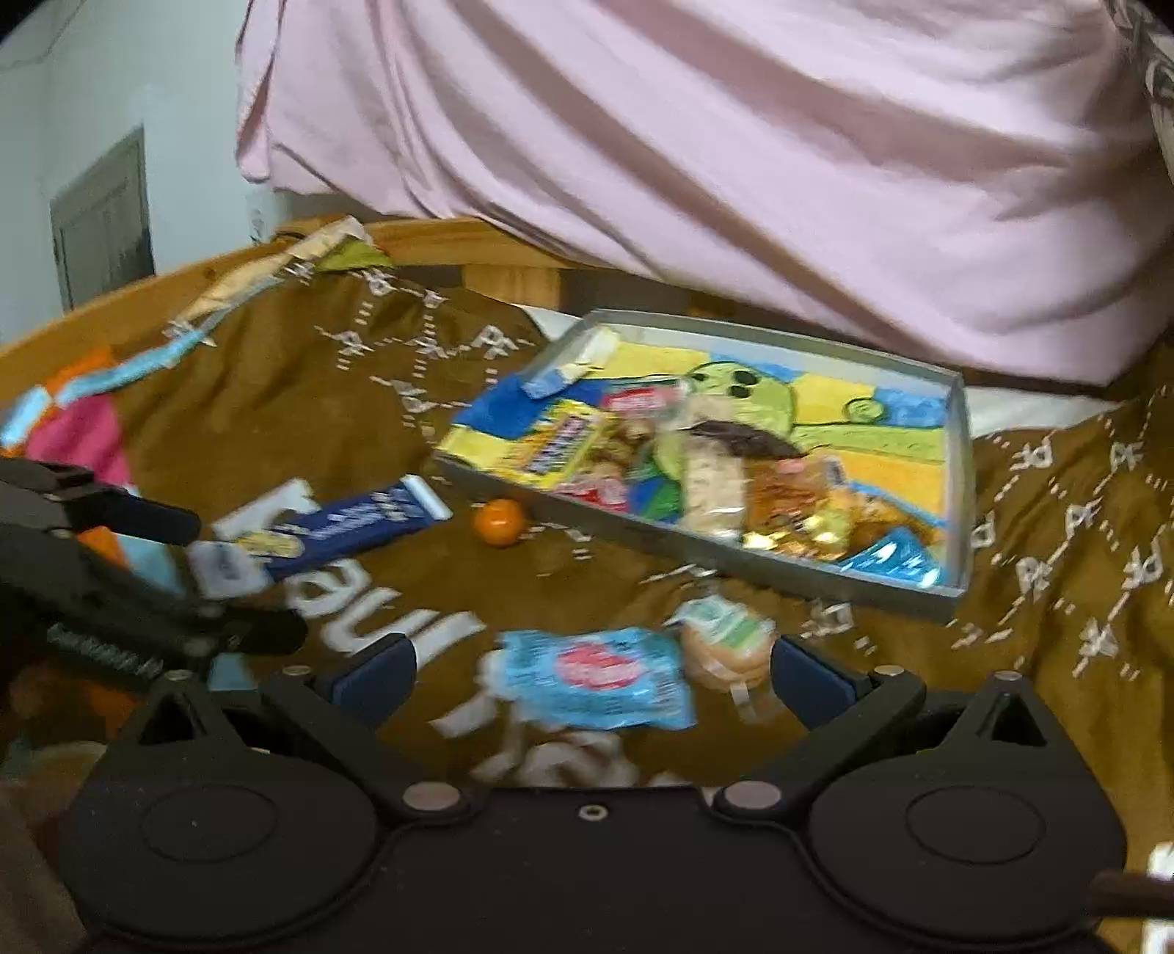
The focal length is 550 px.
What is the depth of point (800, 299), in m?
0.450
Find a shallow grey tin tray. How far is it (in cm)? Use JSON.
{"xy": [800, 577], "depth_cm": 28.5}
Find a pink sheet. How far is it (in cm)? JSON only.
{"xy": [943, 180], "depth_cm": 37.5}
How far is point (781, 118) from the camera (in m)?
0.403
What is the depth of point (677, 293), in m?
0.522
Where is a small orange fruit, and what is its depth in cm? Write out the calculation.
Pixel: (499, 521)
Opposite edges: (483, 539), (518, 504)
Span in pixels = sqrt((518 - 483)^2 + (539 - 504)^2) = 49 px
Physical span: about 3.2 cm
Distance from the camera = focal length * physical span / span in pixels = 550 * 3.2 / 49 = 35.9 cm
